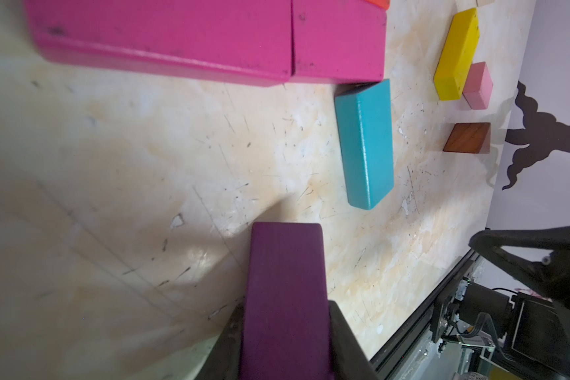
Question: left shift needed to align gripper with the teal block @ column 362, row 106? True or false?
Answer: False.

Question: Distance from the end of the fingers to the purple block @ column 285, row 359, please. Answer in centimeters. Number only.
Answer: 2.5

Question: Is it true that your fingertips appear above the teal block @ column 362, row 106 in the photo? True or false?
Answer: False.

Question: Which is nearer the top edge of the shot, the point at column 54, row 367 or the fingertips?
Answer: The fingertips.

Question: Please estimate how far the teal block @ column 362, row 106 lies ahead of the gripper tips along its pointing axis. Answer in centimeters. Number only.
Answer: 4.7

